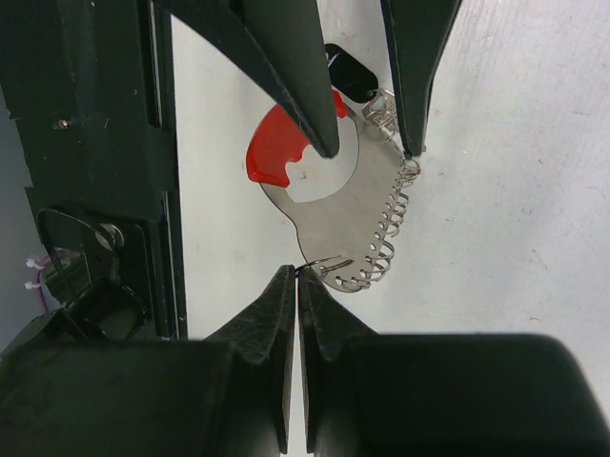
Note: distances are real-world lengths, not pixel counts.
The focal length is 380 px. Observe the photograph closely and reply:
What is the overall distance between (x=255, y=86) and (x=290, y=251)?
139 mm

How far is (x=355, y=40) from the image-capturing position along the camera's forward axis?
24.4 centimetres

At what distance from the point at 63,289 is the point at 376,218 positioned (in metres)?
0.388

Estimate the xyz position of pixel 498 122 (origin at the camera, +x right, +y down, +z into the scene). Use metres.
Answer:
(0.130, -0.070, 0.248)

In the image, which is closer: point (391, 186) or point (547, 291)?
point (391, 186)

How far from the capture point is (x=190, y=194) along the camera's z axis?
1.063ft

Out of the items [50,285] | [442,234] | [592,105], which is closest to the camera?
[592,105]

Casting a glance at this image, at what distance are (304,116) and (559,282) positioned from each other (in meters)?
0.271

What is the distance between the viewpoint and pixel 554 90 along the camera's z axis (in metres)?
0.233

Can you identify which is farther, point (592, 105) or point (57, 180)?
point (57, 180)

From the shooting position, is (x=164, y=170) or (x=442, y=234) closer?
(x=442, y=234)

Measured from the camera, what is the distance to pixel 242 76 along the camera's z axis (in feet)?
0.885

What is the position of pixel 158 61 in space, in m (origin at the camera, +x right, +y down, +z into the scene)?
(-0.109, -0.126, 0.281)

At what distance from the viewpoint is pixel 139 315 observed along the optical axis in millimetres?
368

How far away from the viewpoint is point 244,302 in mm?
367

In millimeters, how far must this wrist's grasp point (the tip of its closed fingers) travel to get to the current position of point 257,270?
202

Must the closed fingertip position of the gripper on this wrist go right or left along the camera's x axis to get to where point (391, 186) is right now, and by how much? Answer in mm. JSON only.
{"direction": "right", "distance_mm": 53}

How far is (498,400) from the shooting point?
0.030 m

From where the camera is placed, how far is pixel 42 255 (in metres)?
0.395

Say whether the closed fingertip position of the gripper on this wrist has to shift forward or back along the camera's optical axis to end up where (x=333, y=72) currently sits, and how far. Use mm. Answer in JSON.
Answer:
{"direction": "forward", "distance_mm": 104}

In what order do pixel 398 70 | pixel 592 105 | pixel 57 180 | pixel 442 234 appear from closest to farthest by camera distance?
pixel 398 70, pixel 592 105, pixel 442 234, pixel 57 180

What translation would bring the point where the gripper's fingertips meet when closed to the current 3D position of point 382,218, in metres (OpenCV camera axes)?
(0.043, -0.023, 0.038)

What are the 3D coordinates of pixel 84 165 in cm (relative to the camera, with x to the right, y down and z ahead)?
(-19.5, -5.6, 33.2)

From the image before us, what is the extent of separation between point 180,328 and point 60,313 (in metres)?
0.128

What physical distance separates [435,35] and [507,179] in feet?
0.679

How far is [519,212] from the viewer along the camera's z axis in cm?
27.2

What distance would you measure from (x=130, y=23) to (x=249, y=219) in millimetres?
171
